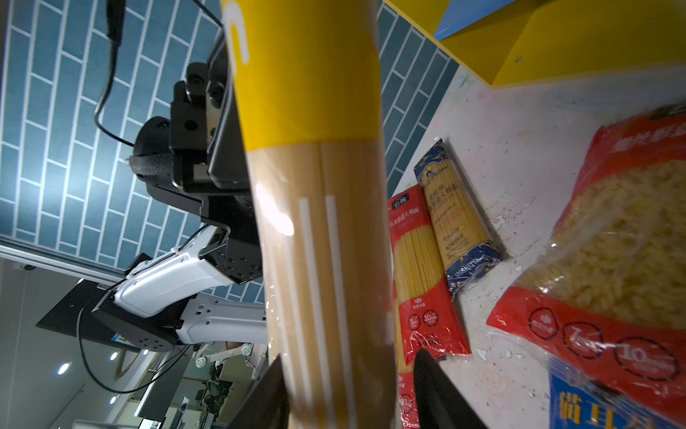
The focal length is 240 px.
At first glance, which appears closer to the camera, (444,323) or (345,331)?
(345,331)

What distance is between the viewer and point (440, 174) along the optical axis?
1.425ft

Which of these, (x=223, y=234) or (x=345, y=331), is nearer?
(x=345, y=331)

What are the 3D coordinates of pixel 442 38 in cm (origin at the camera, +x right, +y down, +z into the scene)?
(14.2, -26.2, 36.5)

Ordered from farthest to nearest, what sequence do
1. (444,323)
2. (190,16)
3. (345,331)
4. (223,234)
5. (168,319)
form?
(190,16), (168,319), (444,323), (223,234), (345,331)

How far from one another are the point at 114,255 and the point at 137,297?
473 millimetres

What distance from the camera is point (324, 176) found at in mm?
57

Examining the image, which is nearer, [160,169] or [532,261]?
[160,169]

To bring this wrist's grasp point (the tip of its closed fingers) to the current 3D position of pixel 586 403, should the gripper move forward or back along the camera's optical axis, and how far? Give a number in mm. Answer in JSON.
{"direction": "forward", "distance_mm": 65}

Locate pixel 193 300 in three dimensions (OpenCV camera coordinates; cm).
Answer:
(-24.3, 11.3, 37.8)

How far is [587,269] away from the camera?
0.569ft

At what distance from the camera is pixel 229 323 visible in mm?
372

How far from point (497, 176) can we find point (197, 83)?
14.71 inches

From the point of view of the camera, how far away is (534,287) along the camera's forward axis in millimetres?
198

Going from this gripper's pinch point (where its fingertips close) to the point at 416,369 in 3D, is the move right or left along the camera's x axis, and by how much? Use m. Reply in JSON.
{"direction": "right", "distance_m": 0.025}

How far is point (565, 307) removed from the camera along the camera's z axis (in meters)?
0.169

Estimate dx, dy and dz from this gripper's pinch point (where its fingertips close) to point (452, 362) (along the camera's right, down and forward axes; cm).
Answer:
(13.6, 11.8, 22.0)

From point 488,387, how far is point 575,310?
152mm

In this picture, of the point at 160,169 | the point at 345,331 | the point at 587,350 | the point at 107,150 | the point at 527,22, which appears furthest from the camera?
the point at 107,150

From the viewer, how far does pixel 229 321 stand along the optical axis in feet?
1.221

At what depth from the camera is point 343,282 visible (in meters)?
0.062

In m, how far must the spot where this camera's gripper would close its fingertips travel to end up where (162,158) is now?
0.178

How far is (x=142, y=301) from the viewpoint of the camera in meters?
0.304

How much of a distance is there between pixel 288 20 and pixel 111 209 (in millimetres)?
776

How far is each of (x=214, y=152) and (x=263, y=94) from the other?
0.060m

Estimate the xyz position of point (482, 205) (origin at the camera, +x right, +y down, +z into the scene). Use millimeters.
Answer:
(200, -25, 362)

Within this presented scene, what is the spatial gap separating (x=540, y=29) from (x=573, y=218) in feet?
1.067
